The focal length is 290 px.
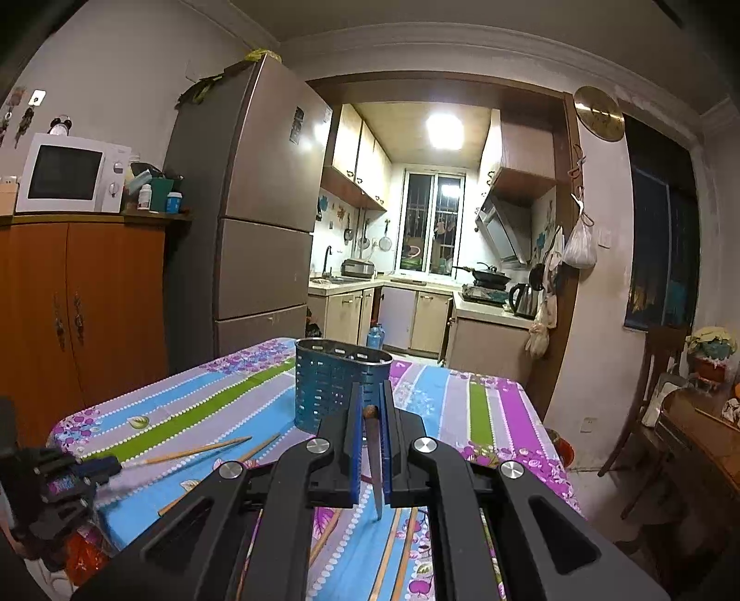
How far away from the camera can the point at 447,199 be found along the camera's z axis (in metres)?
3.349

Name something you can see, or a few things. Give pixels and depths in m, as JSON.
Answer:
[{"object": "holder", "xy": [340, 383], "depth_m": 0.397}]

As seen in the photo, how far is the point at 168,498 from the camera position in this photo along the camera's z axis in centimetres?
21.5

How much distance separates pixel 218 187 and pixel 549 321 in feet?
5.142

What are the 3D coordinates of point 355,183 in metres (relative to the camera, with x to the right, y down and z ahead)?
(-0.111, -1.142, 2.298)

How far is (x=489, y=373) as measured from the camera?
1.576m

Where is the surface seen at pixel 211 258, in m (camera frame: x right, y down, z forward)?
(-0.538, -0.193, 0.859)

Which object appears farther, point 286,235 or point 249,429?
point 286,235

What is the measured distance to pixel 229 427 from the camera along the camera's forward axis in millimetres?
394

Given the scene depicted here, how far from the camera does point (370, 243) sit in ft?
11.634

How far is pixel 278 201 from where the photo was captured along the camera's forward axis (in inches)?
40.68

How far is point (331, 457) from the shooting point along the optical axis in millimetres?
78

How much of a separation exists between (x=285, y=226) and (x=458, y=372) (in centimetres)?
87.0

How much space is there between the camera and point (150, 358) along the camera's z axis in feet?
2.729

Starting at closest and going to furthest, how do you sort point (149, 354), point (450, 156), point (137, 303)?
point (137, 303)
point (149, 354)
point (450, 156)

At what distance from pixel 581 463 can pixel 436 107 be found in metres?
2.754

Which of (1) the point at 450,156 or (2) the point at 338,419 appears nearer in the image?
(2) the point at 338,419

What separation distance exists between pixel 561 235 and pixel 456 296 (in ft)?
3.949
